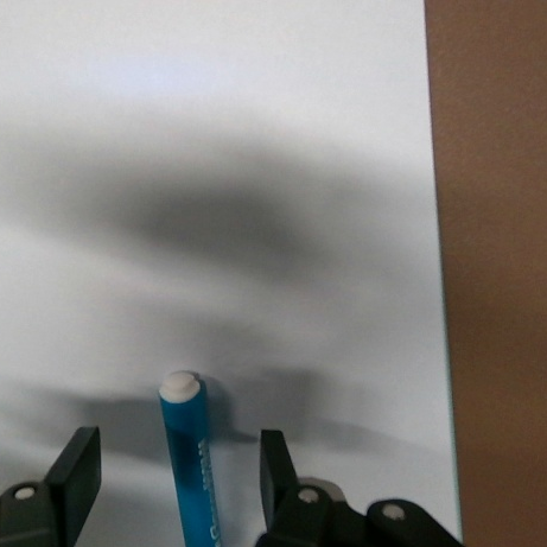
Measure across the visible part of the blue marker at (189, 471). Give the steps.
Physical size ~ 1.3 cm
Endpoints: (173, 473), (210, 469)
Size in the image = sqrt((210 - 173)**2 + (473 - 469)**2) = 37 px
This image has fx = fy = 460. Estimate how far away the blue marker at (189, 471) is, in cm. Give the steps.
Distance = focal length * physical size / size in the image = 460 * 1.3 / 37 = 16.2 cm
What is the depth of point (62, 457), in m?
0.132
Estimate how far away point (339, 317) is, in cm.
16.6
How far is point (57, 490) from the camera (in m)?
0.118
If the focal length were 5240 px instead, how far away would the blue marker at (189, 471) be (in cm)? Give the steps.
Distance = focal length * physical size / size in the image = 5240 * 1.3 / 37 = 184.1 cm
